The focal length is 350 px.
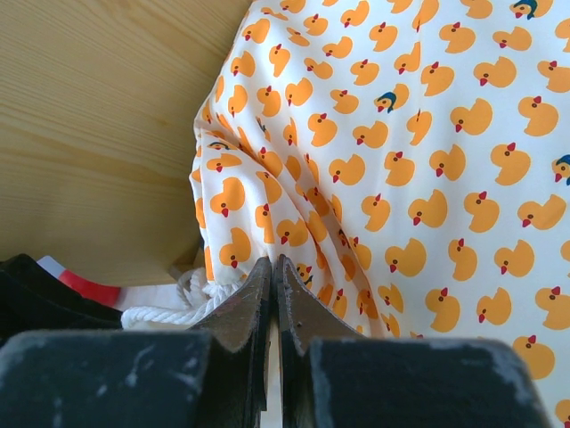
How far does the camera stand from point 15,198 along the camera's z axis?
18.8cm

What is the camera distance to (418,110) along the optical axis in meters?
0.164

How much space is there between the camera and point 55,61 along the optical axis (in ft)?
0.580

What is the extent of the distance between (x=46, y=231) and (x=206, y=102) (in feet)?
0.406

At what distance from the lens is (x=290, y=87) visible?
0.187 metres

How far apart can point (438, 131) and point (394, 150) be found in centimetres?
2.0

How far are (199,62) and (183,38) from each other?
19 millimetres

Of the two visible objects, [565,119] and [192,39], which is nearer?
[565,119]

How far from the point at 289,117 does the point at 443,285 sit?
112 mm

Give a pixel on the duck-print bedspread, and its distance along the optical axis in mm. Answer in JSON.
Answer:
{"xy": [401, 178], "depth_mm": 159}

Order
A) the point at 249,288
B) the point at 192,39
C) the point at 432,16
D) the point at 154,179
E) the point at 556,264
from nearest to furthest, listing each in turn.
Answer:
the point at 249,288 → the point at 556,264 → the point at 432,16 → the point at 192,39 → the point at 154,179

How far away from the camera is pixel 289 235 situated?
14.8cm

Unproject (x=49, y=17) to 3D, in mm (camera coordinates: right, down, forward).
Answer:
(-115, -97, 168)

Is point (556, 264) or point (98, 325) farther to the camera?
point (98, 325)

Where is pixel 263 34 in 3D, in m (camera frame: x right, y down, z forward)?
(-0.013, -0.105, 0.200)

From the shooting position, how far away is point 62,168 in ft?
0.657

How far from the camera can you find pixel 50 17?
0.552ft

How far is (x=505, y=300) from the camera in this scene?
14.1 centimetres
